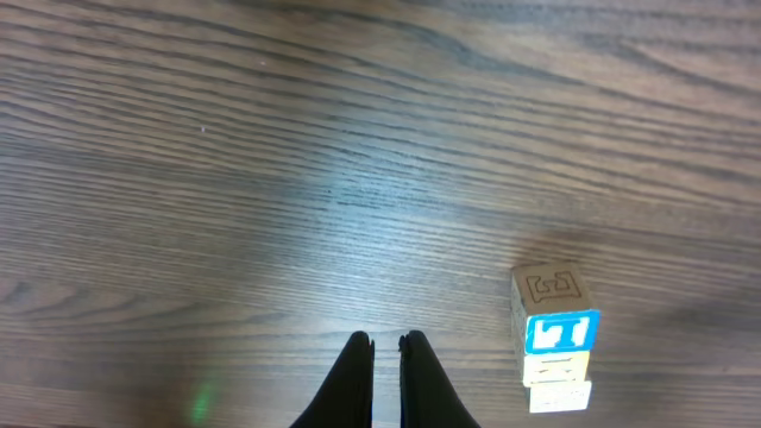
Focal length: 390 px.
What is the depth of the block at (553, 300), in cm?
17.9
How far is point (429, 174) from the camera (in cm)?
15.9
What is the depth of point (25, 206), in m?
0.179
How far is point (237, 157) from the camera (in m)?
0.158
